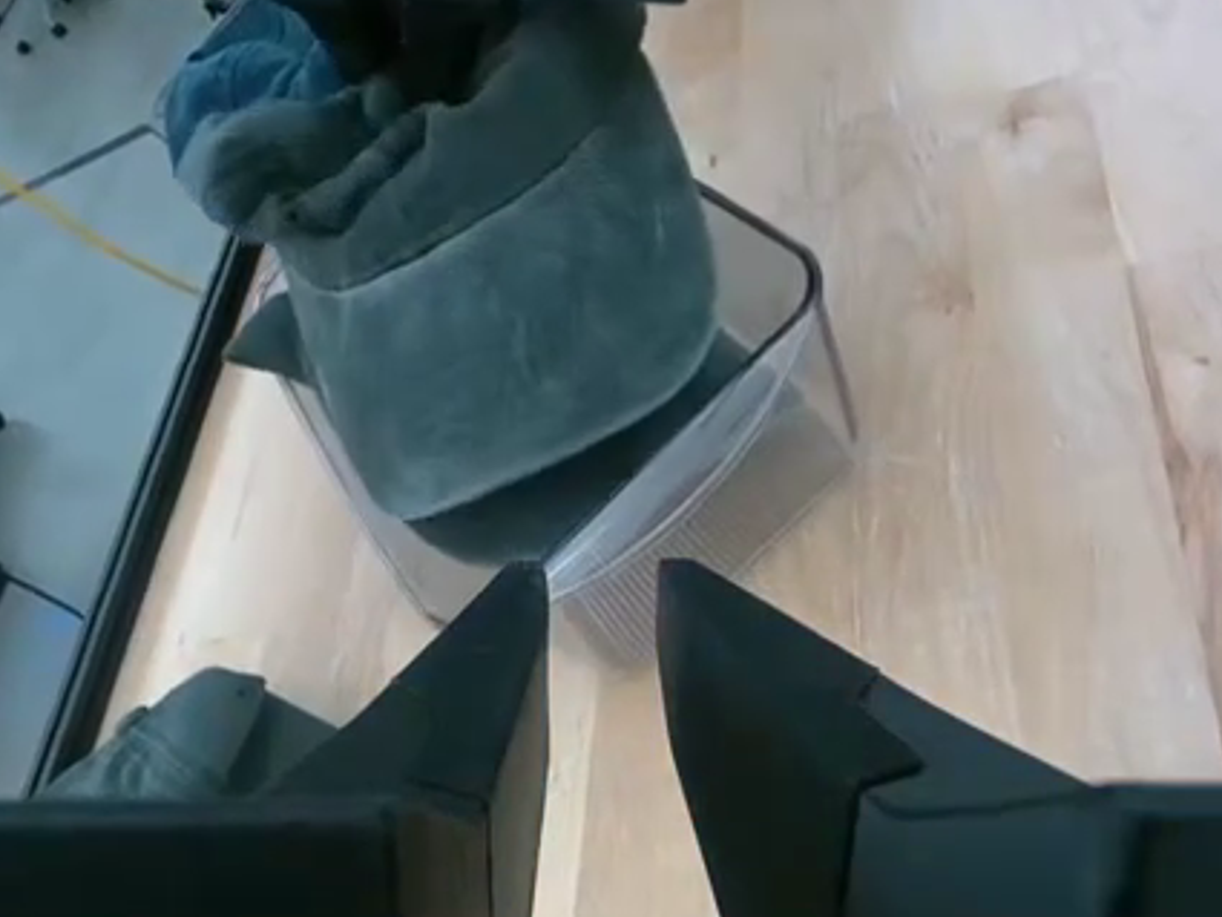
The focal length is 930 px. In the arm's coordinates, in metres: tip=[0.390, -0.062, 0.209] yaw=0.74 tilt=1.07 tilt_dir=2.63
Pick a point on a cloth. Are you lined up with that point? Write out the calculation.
Cloth: pixel (490, 323)
Going straight down, the gripper lands at: (921, 893)
Error right in the picture ≈ -0.057 m
Error up in the picture ≈ 0.128 m
Picture right, in the arm's axes = (cos(yaw), sin(yaw)) = (cos(0.74), sin(0.74)) = (0.738, 0.674)
Picture up, in the arm's axes = (-sin(yaw), cos(yaw)) = (-0.674, 0.738)
Move = error right × picture right + error up × picture up = -0.057 × (0.738, 0.674) + 0.128 × (-0.674, 0.738) = (-0.128, 0.056) m
New position = tip + move = (0.390, -0.062) + (-0.128, 0.056) = (0.262, -0.006) m
Length of the move = √((-0.128)² + 0.056²) = 0.140 m
Lined up (within 0.02 m)? 0.140 ≥ 0.02, so no
